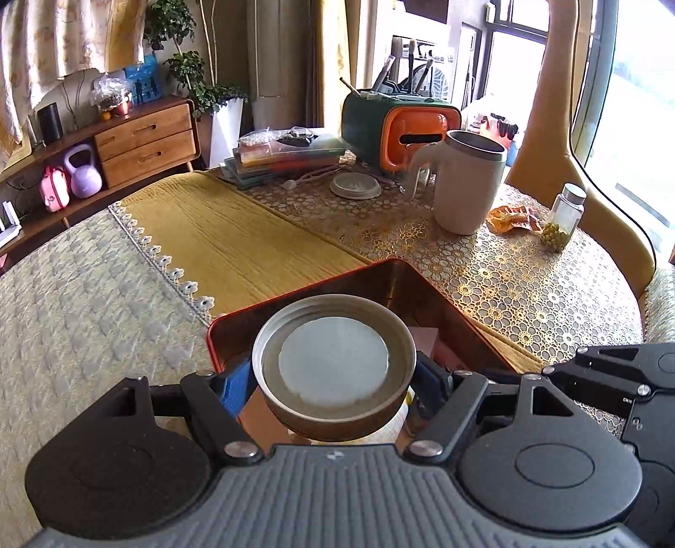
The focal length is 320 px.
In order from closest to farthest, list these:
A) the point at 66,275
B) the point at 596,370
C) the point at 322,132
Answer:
the point at 596,370 → the point at 66,275 → the point at 322,132

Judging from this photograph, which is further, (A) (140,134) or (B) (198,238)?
(A) (140,134)

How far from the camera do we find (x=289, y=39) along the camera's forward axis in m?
1.249

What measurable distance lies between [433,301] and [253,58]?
1.717 meters

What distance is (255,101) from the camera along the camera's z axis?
1.525m

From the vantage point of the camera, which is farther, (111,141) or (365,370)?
(111,141)

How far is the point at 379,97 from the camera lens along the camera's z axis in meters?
0.452

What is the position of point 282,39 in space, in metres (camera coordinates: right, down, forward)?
(-0.265, -1.225, 1.244)

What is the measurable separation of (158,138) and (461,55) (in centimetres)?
225.1

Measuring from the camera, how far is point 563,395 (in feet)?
0.229

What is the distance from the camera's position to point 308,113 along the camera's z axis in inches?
60.56

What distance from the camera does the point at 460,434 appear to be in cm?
6.3

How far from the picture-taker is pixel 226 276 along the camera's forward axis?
0.342 meters

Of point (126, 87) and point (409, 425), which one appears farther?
point (126, 87)

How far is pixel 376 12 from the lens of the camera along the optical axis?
3.850 ft

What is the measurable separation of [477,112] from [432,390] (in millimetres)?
2897

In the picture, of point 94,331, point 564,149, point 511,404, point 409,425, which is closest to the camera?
point 511,404

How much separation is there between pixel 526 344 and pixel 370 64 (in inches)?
64.96

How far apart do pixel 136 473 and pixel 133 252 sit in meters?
0.406

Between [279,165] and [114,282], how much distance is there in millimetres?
324

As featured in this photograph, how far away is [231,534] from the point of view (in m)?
0.037

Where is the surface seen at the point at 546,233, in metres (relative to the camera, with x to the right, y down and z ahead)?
(0.336, -0.075, 0.415)

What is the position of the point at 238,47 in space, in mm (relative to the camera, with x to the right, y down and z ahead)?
(-524, -1284, 1331)
